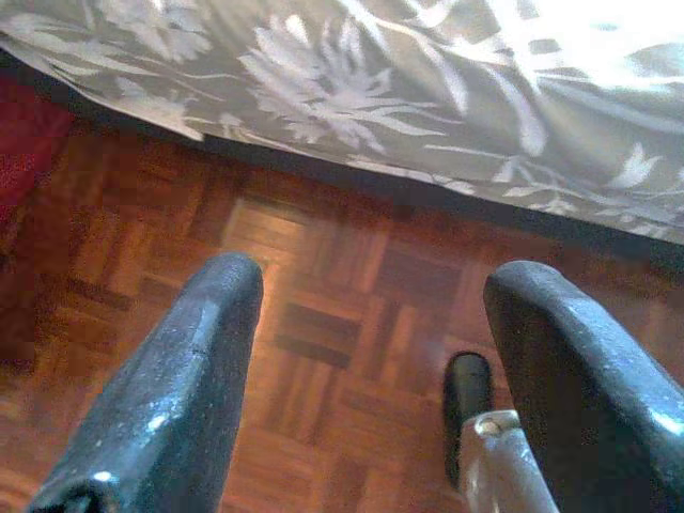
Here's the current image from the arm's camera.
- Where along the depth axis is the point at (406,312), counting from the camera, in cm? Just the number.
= 67.6
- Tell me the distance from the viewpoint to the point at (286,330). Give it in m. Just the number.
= 0.684
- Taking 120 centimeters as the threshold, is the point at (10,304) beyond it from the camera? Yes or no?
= No
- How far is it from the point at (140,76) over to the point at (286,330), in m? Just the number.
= 0.409
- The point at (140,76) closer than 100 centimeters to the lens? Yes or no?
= Yes
